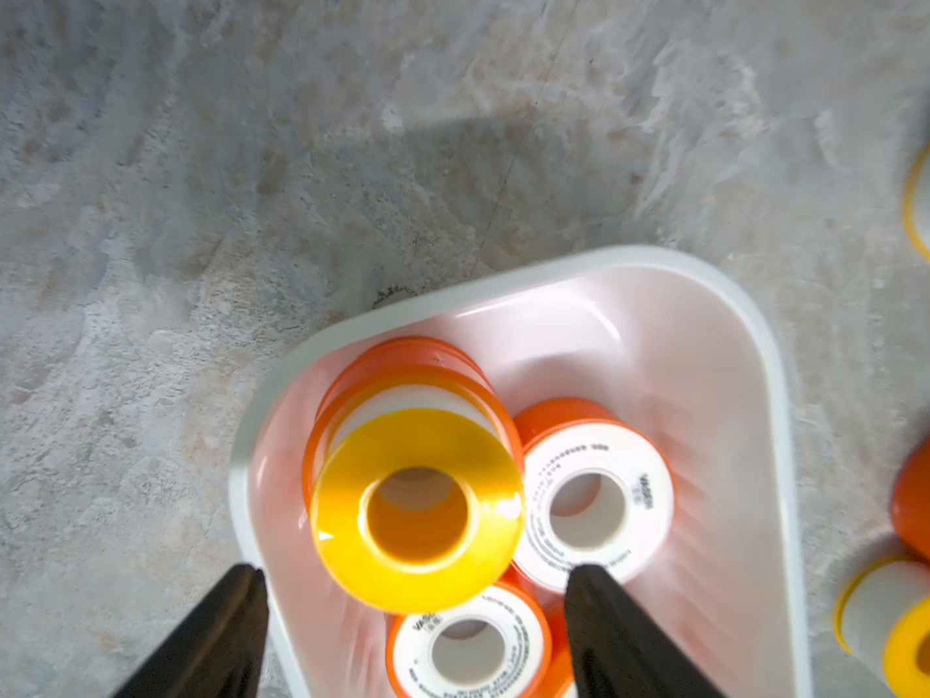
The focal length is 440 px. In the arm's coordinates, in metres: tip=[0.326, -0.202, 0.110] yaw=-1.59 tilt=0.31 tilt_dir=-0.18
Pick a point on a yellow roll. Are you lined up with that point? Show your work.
Yellow roll: at (386, 517)
Going straight down, the gripper lands at: (411, 487)
Gap right in the picture ~ -0.008 m
Gap up in the picture ~ -0.006 m
Picture right, in the arm's axes = (cos(yaw), sin(yaw)) = (cos(-1.59), sin(-1.59)) = (-0.019, -1.000)
Picture up, in the arm's axes = (-sin(yaw), cos(yaw)) = (1.000, -0.019)
Move = gap right * picture right + gap up * picture up = -0.008 * (-0.019, -1.000) + (-0.006) * (1.000, -0.019) = (-0.006, 0.008) m
Target = tip + move = (0.326, -0.202) + (-0.006, 0.008) = (0.320, -0.194) m
Length of the move = sqrt((-0.006)**2 + 0.008**2) = 0.010 m
Lined up (within 0.02 m)? 0.010 < 0.02, so yes
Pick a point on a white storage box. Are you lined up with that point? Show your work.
White storage box: at (627, 326)
Going straight down, the gripper lands at: (411, 487)
Gap right in the picture ~ 0.093 m
Gap up in the picture ~ 0.036 m
Picture right, in the arm's axes = (cos(yaw), sin(yaw)) = (cos(-1.59), sin(-1.59)) = (-0.019, -1.000)
Picture up, in the arm's axes = (-sin(yaw), cos(yaw)) = (1.000, -0.019)
Move = gap right * picture right + gap up * picture up = 0.093 * (-0.019, -1.000) + 0.036 * (1.000, -0.019) = (0.034, -0.094) m
Target = tip + move = (0.326, -0.202) + (0.034, -0.094) = (0.360, -0.296) m
Length of the move = sqrt(0.034**2 + (-0.094)**2) = 0.100 m
Lined up (within 0.02 m)? 0.100 >= 0.02, so no
